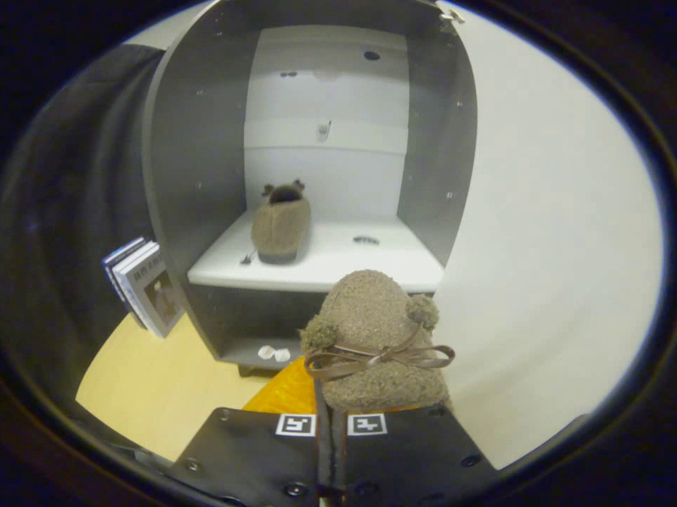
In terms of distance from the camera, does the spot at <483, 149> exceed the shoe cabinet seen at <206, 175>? nope
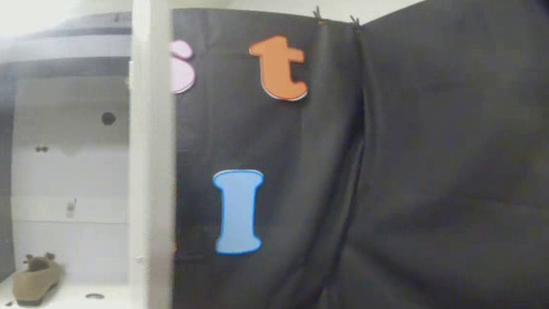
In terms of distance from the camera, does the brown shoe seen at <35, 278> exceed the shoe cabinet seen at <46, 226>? nope
